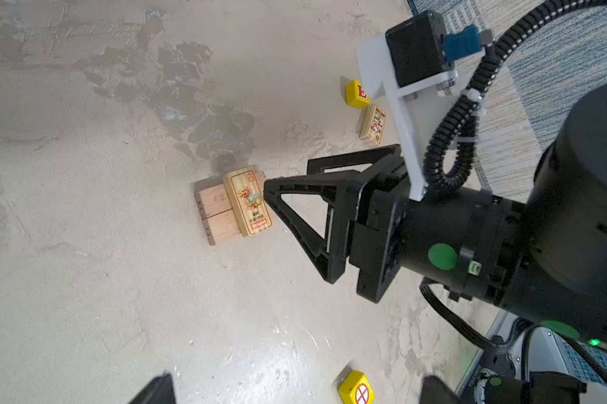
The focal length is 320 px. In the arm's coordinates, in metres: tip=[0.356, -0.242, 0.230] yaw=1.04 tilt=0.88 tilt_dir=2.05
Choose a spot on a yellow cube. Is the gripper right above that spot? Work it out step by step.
Yellow cube: at (358, 396)
Going straight down, the gripper lands at: (153, 301)
Gap right in the image ~ 0.211 m
Gap up in the image ~ -0.101 m
Image right, in the arm's axes = (cos(yaw), sin(yaw)) = (cos(1.04), sin(1.04)) = (0.506, 0.862)
Image up, in the arm's axes = (-sin(yaw), cos(yaw)) = (-0.862, 0.506)
Move = gap right * image right + gap up * image up = 0.211 * (0.506, 0.862) + (-0.101) * (-0.862, 0.506) = (0.194, 0.131) m
Goal = tip + move = (0.356, -0.242) + (0.194, 0.131) = (0.550, -0.111) m
Length of the move = sqrt(0.194**2 + 0.131**2) = 0.234 m
Lined up (within 0.02 m)? 0.234 >= 0.02, so no
